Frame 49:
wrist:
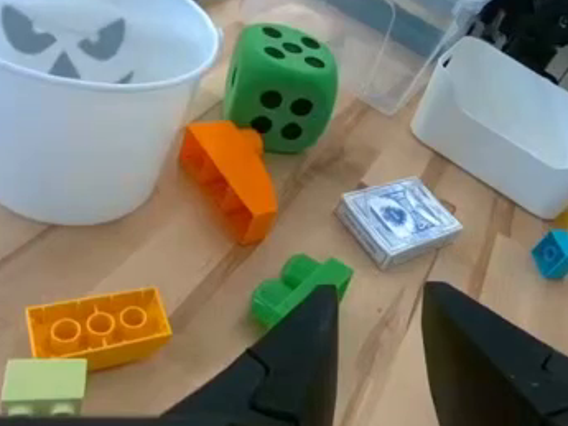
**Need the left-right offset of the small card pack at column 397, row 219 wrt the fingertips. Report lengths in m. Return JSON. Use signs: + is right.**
{"right_m": 0.038}

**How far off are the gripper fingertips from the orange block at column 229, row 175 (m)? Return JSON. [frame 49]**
{"value_m": 0.276}

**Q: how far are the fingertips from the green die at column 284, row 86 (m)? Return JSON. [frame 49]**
{"value_m": 0.324}

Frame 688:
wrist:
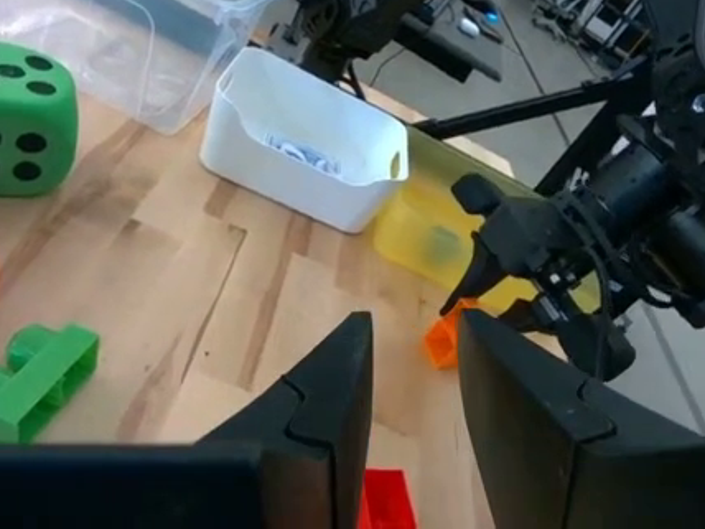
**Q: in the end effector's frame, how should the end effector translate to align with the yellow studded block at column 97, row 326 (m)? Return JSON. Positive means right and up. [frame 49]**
{"right_m": -0.133, "up_m": -0.095}

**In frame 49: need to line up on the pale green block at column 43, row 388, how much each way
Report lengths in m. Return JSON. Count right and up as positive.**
{"right_m": -0.137, "up_m": -0.095}

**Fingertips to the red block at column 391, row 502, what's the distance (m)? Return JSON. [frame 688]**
{"value_m": 0.245}

